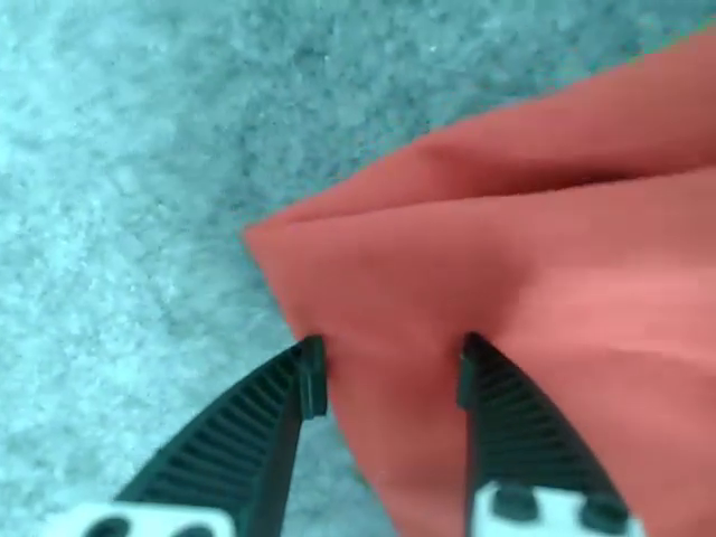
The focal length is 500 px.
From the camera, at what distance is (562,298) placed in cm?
12.5

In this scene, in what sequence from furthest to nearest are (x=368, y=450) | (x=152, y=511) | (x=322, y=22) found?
1. (x=368, y=450)
2. (x=322, y=22)
3. (x=152, y=511)

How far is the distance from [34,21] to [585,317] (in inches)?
5.71

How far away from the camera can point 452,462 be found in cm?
13.7

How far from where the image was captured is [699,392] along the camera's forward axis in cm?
13.2

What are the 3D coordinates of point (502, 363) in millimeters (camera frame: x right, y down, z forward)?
(33, 21, 116)

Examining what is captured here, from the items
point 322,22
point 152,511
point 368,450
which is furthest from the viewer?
point 368,450

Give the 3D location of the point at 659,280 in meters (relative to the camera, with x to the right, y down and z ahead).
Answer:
(0.073, 0.003, 0.122)

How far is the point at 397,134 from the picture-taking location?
11.6 cm

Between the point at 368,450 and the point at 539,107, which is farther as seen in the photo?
the point at 368,450

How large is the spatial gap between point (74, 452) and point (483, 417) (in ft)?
0.373

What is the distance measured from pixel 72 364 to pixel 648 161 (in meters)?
0.149

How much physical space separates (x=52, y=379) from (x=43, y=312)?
0.019m

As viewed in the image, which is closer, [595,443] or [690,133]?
[690,133]

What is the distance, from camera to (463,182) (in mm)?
114

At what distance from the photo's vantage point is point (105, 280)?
4.98 inches

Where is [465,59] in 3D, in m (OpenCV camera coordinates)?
(0.024, -0.046, 0.111)

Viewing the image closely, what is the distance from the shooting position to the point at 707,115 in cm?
11.1

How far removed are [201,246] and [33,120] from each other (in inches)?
1.84

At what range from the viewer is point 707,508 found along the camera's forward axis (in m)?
0.139

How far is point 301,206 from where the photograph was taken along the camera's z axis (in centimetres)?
11.9

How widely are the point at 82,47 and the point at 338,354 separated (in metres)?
0.091
